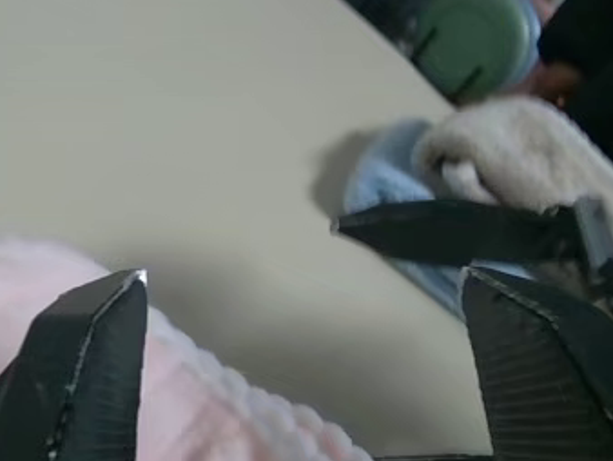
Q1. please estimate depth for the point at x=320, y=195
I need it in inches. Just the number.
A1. 15.7

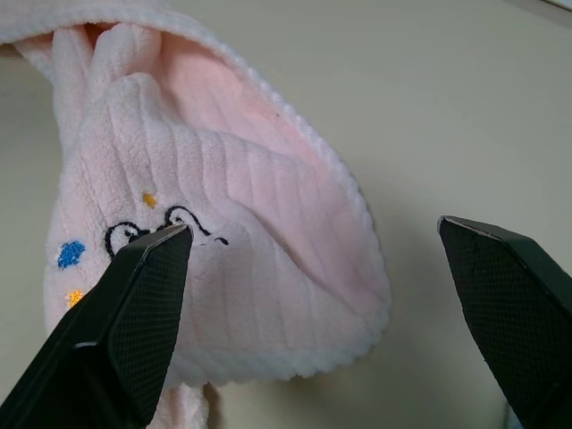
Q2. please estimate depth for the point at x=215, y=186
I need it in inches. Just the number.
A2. 6.1

